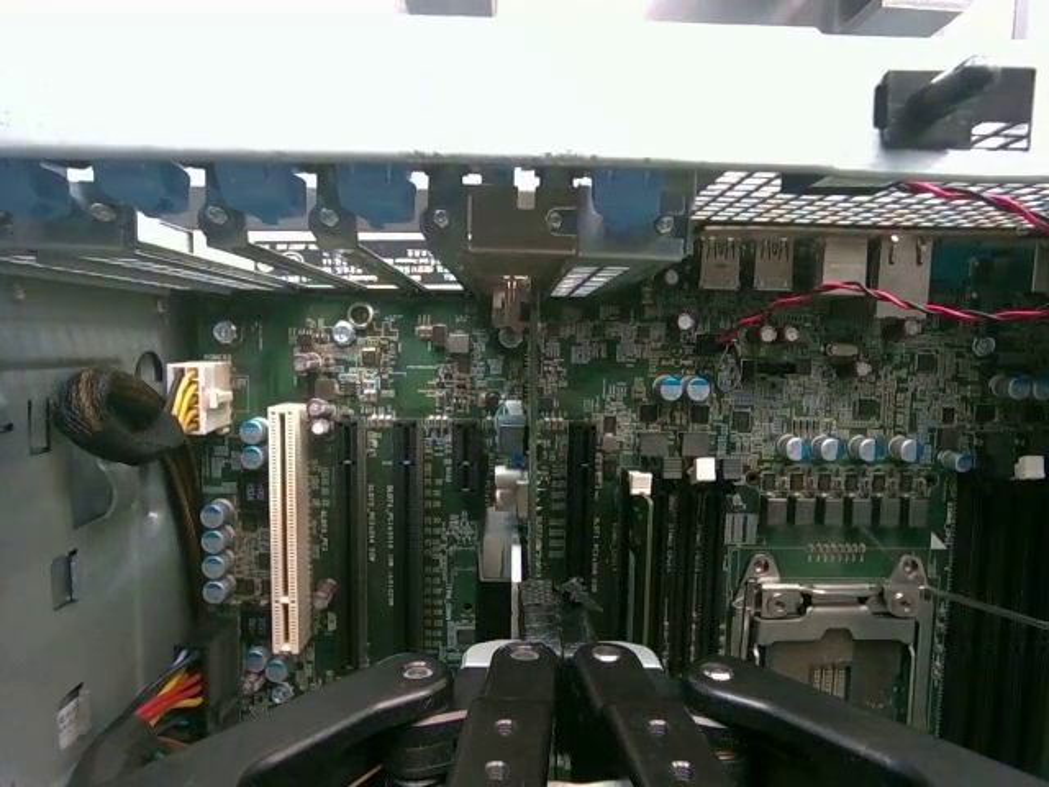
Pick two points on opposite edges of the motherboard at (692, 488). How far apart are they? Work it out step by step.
True size ≈ 27.4 cm
Endpoints: (203, 477), (956, 495)
Size in pixels = √((956 - 203)² + (495 - 477)²) = 753 px
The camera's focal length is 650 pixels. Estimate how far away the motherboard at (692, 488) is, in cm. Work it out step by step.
Distance from the camera = focal length × true size / size in pixels = 650 × 27.4 / 753 = 23.7 cm
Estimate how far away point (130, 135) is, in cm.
7.6
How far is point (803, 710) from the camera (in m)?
0.090
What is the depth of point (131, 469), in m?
0.195
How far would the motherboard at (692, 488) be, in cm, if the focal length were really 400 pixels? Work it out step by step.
Distance from the camera = focal length × true size / size in pixels = 400 × 27.4 / 753 = 14.6 cm
